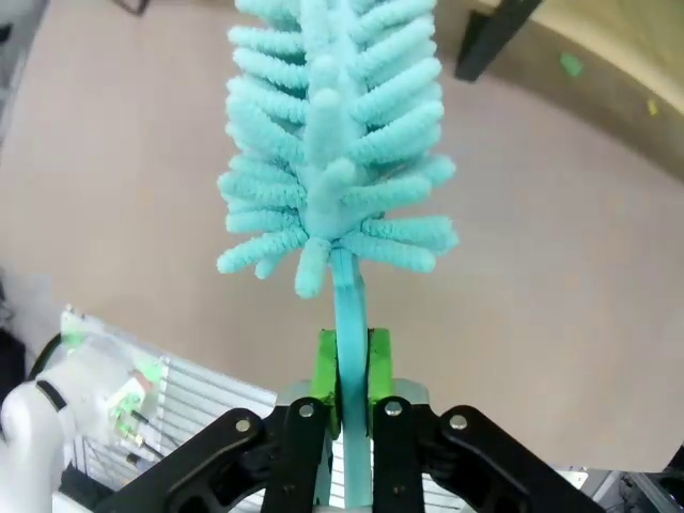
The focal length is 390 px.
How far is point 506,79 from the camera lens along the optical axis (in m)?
0.358

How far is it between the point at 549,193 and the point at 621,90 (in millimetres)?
175

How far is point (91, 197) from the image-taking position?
415 mm

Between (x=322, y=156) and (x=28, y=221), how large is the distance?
0.563 metres

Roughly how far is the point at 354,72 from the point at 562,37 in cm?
22.5

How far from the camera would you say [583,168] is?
0.365 m

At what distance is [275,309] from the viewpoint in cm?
41.8

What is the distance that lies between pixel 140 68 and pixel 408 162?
438mm

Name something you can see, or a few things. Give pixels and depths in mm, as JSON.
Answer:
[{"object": "teal duster", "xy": [331, 160], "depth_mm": 96}]

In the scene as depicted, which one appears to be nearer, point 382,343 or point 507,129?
point 382,343

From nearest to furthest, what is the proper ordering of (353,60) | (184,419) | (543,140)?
(353,60), (543,140), (184,419)

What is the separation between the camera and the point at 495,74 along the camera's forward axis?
1.174 feet

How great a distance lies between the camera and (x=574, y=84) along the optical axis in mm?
350

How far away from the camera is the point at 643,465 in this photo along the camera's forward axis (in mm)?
419

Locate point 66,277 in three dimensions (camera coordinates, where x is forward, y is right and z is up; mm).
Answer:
(436, -376, -18)

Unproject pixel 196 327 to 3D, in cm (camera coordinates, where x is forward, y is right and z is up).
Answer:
(43.0, -17.1, -7.5)

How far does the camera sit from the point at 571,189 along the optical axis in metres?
0.371

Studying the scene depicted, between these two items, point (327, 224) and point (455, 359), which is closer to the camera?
point (327, 224)
